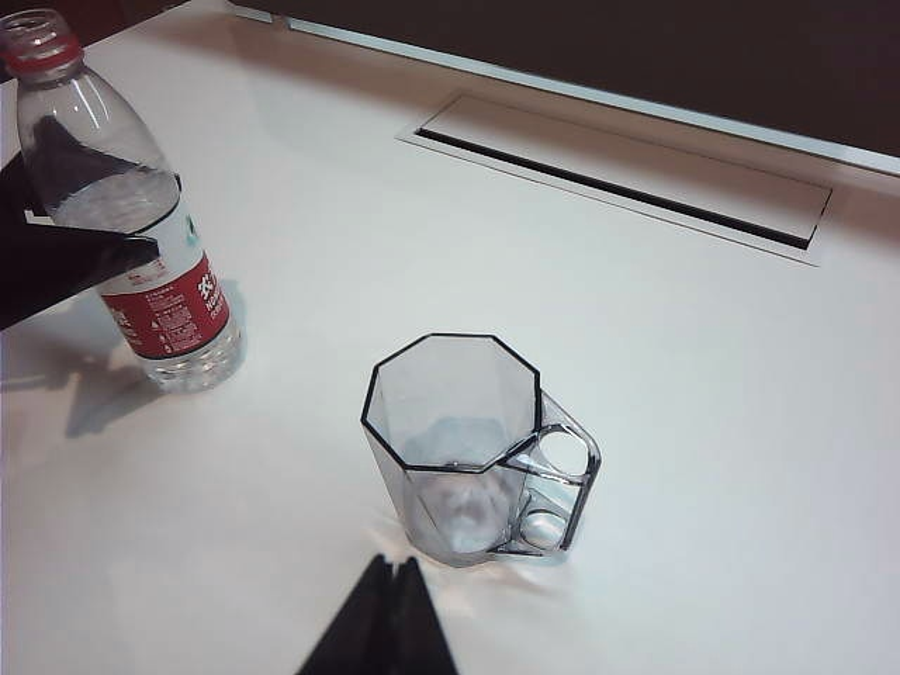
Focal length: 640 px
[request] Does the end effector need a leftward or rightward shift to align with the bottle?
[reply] left
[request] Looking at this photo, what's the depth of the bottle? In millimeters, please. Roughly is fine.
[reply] 312
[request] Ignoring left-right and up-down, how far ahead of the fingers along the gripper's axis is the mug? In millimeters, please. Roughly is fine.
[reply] 203
